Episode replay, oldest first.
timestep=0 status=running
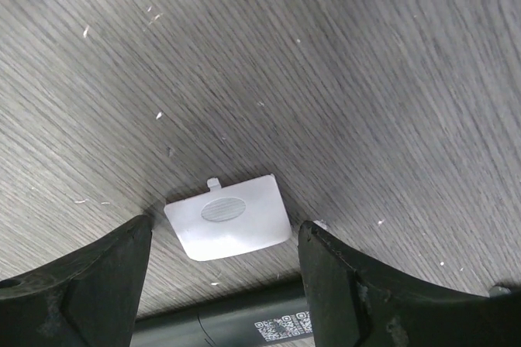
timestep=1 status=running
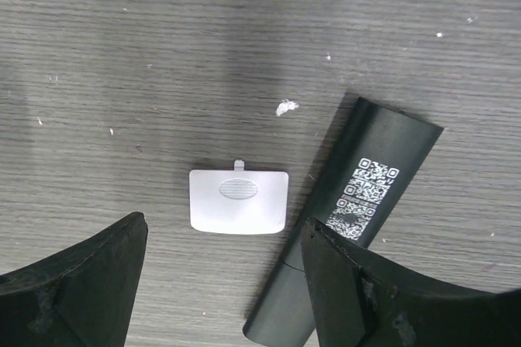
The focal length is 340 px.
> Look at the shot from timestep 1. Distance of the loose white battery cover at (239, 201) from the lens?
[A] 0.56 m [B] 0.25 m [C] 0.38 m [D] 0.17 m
D
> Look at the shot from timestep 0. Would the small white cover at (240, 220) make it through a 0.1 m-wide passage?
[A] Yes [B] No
A
